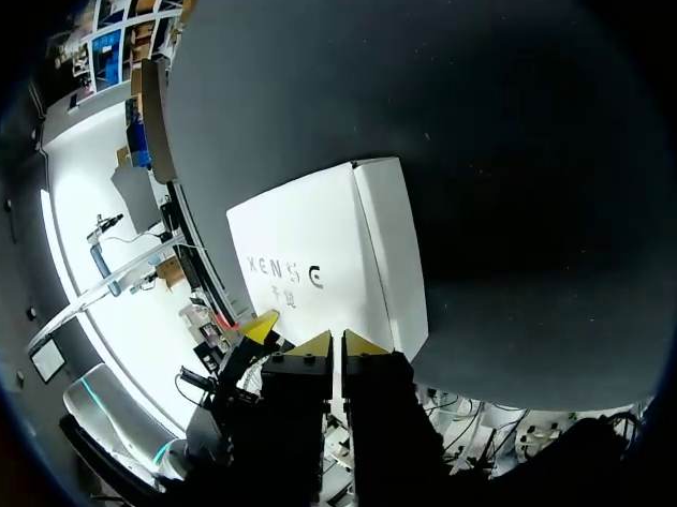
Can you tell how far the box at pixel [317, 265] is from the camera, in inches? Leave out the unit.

5.5

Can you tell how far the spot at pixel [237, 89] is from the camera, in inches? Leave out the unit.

7.3

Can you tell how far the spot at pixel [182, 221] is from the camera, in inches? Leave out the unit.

42.0

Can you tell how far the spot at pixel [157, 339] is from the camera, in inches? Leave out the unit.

91.5

